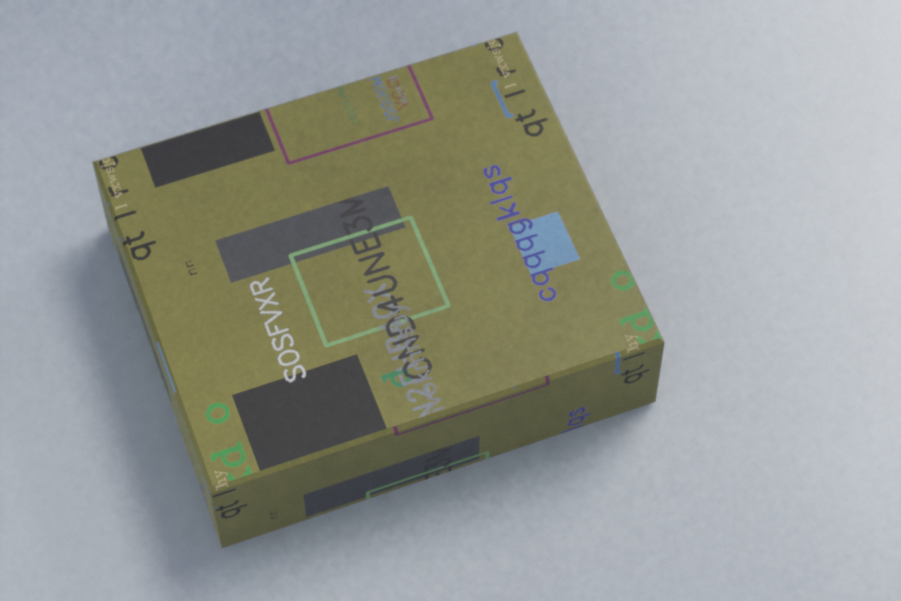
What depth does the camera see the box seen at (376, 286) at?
451 mm
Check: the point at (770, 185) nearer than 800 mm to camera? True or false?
True
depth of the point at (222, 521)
442 mm
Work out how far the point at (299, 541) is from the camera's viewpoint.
453 mm
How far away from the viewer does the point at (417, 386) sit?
441 mm
